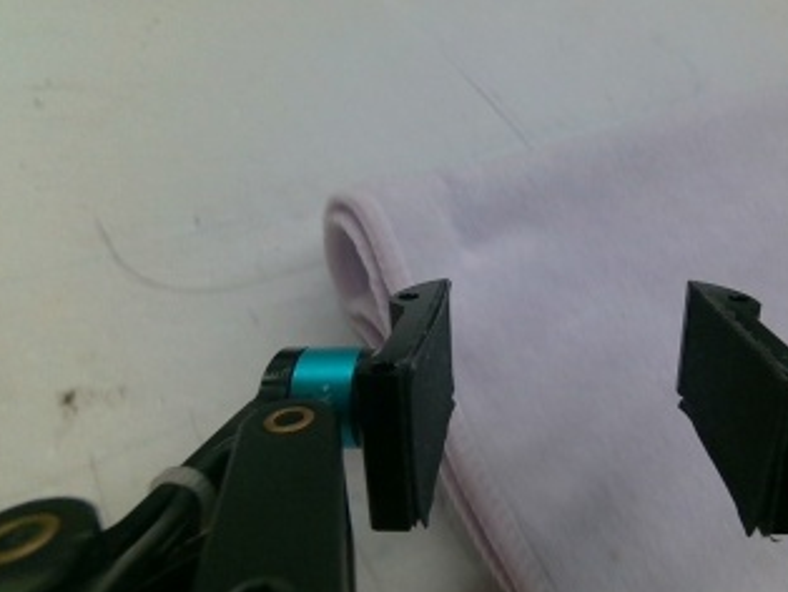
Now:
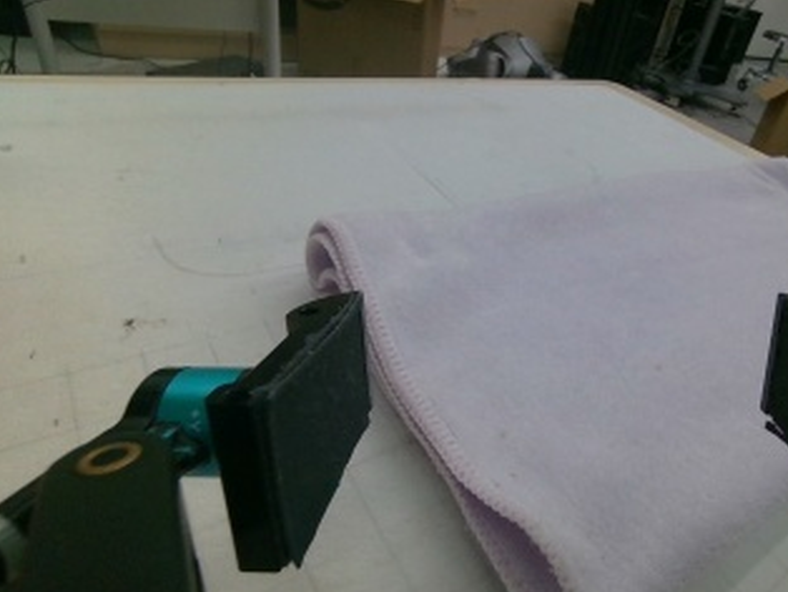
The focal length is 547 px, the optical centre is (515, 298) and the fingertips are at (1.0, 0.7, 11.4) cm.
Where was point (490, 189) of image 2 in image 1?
[565, 106]
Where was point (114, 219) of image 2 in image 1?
[33, 188]
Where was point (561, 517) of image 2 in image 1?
out of view
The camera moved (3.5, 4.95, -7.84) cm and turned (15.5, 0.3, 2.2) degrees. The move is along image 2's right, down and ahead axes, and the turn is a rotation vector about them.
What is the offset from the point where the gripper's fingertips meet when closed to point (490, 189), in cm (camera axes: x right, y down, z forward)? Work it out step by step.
Same point in image 1: (565, 106)
Lens distortion: small
Corrected for the turn = (565, 106) rotated by (-15.5, -0.3, -2.2) degrees = (555, 260)
Disparity in y = 260 - 189 = 71 px
Pixels from centre = 260 - 298 = -38 px
Depth = (focal length * move down - pixels from centre * move ahead) / disparity = (547 * 4.95 - (-38) * (-7.84)) / 71 = (2707.65 - 297.92) / 71 = 2409.73 / 71 = 33.9 cm
Right of the camera = (x - centre x) * depth / focal length = (490 - 515) * 33.9 / 547 = -1.5 cm
Down from the camera = (y - centre y) * depth / focal length = (189 - 298) * 33.9 / 547 = -6.8 cm
Offset = (right, down, depth) - fingertips = (-1.5, -6.8, 33.9) - (1.0, 0.7, 11.4) = (-2.5, -7.5, 22.5) cm
Between the fingers? no
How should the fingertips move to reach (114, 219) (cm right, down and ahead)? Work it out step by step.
Same point in image 1: (33, 188)
Lens distortion: small
Corrected for the turn = (33, 188) rotated by (-15.5, -0.3, -2.2) degrees = (33, 356)
Disparity in y = 356 - 219 = 137 px
Pixels from centre = 356 - 298 = 58 px
Depth = (focal length * move down - pixels from centre * move ahead) / disparity = (547 * 4.95 - 58 * (-7.84)) / 137 = (2707.65 - (-454.72)) / 137 = 3162.37 / 137 = 23.1 cm
Right of the camera ~ -17.1 cm
Down from the camera ~ -3.4 cm
Offset = (right, down, depth) - fingertips = (-17.1, -3.4, 23.1) - (1.0, 0.7, 11.4) = (-18.1, -4.1, 11.7) cm
Between the fingers? no
